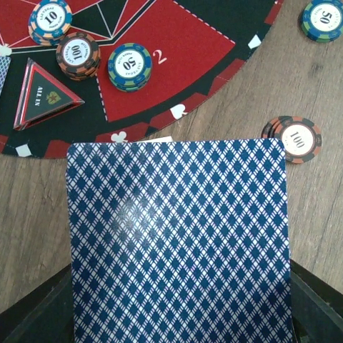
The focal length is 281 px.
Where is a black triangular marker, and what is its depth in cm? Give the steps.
Pixel: (44, 96)
Endpoints: (16, 130), (56, 80)
Apparent span = sqrt((56 - 16)^2 + (130 - 80)^2) = 64 px
Physical span: about 6.0 cm
Distance = focal length * physical span / apparent span = 281 * 6.0 / 64 = 26.3 cm
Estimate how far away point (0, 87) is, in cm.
27.3
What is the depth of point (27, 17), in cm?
27.9
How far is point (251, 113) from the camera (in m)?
0.252
